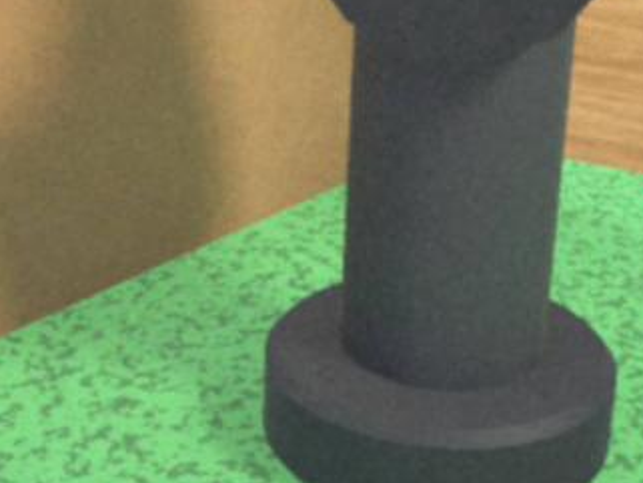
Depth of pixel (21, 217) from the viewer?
Roughly 43.8 centimetres from the viewpoint.
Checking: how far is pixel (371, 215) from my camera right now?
Roughly 33.4 centimetres.
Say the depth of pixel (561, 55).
Roughly 31.3 centimetres from the viewpoint.
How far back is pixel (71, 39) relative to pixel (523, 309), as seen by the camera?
9.2 centimetres more distance.
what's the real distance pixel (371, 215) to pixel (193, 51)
About 20.0 centimetres apart.
